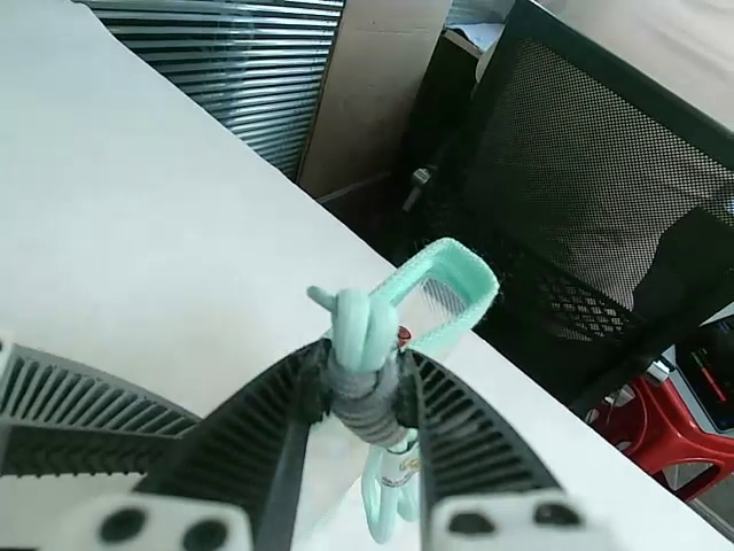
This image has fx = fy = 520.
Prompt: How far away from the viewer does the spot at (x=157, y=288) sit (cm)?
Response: Maybe 39.5 cm.

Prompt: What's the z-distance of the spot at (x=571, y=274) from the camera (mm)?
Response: Maybe 719 mm.

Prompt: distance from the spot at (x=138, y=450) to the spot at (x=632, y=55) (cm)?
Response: My estimate is 73.8 cm.

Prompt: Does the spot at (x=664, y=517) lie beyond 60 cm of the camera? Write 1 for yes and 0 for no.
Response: 0

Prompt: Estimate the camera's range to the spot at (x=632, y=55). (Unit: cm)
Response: Around 66.8 cm.

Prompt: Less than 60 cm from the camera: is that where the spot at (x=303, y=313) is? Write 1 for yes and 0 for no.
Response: 1

